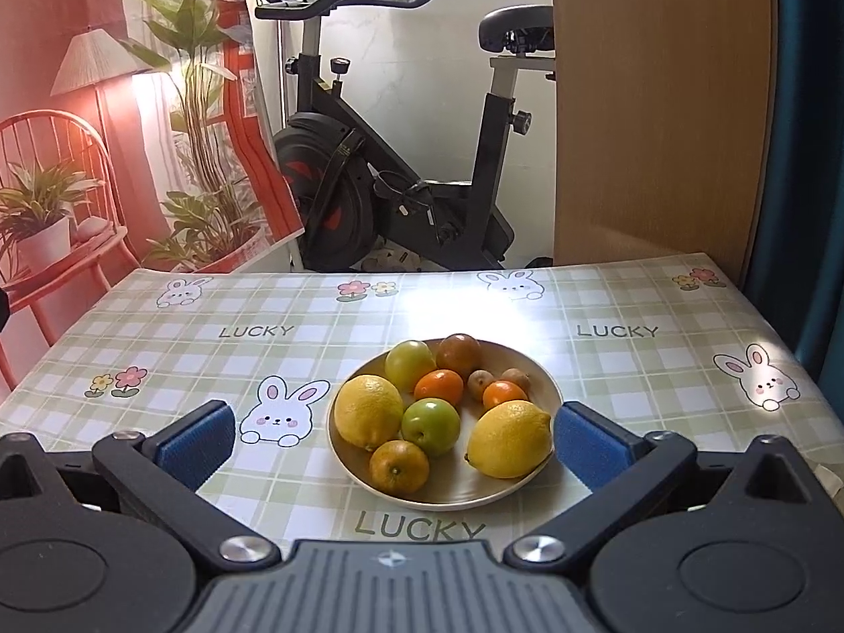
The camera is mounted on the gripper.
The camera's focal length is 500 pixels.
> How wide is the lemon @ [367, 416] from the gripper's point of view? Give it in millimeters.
Approximately 55 mm
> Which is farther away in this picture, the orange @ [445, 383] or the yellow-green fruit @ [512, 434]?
The orange
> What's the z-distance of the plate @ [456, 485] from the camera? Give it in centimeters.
Approximately 35.0 cm
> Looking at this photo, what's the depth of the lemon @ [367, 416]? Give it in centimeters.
Approximately 36.7 cm
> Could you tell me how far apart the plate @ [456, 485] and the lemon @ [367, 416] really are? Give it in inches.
Approximately 3.4 in
